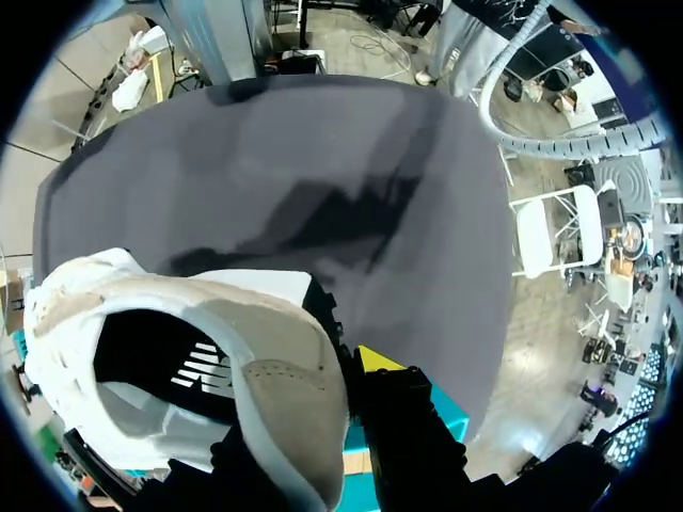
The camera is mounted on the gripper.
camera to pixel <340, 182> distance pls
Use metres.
0.361 metres.

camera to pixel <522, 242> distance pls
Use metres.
0.853 metres.

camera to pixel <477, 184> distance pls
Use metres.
0.404 metres.

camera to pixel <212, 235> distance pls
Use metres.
0.333 metres.

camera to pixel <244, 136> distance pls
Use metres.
0.332 metres.

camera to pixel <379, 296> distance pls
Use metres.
0.378 metres.

